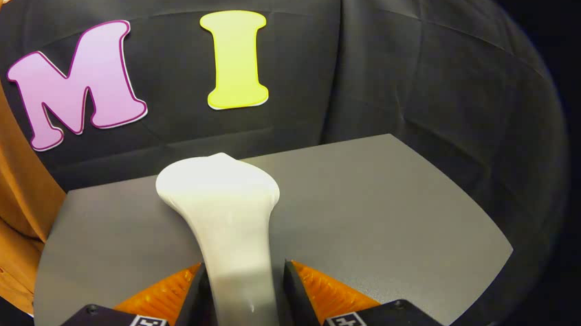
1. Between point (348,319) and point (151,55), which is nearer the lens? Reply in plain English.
Out of point (151,55) and point (348,319), closest to the camera is point (348,319).
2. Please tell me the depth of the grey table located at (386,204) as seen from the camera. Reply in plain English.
Looking through the camera, the grey table located at (386,204) is about 21.7 centimetres away.
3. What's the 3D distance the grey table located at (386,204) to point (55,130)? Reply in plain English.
Point (55,130) lies at a distance from the grey table located at (386,204) of about 70.6 centimetres.
